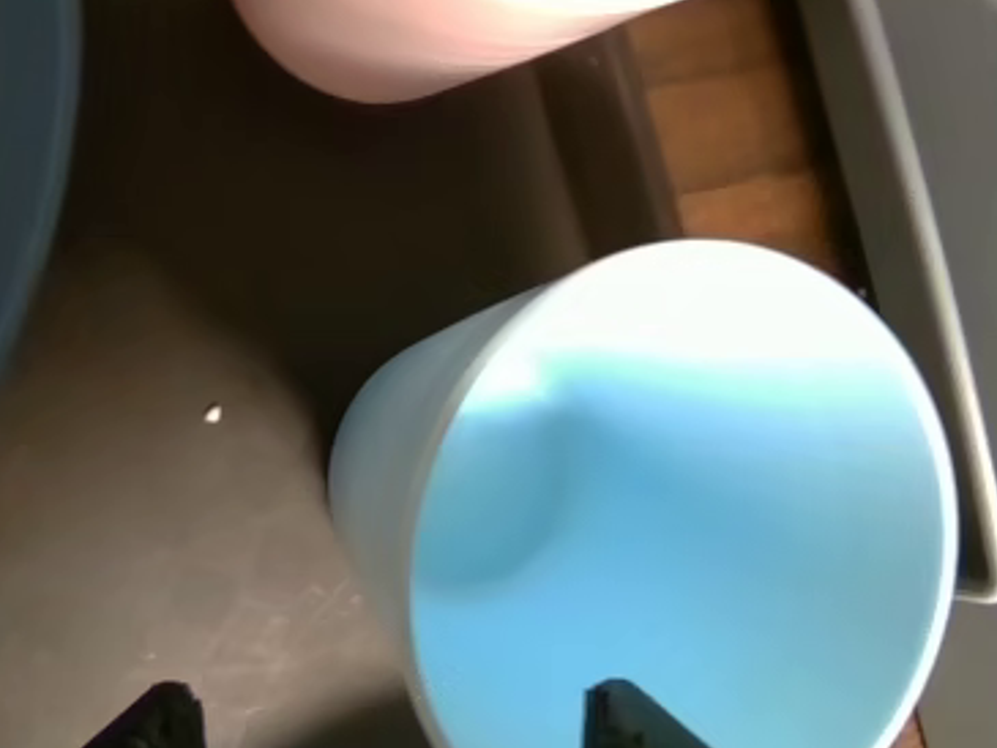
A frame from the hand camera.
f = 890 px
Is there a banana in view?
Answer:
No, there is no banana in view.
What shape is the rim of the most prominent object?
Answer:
Its rim is round.
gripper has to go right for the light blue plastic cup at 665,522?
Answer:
yes
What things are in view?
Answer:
There is a light blue cup, part of a pink object, the curved edge of a dark blue object, a dark brown surface, some wood, a grey edged object and black gripper tips.
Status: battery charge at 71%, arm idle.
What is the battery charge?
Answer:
The battery charge is 71%.
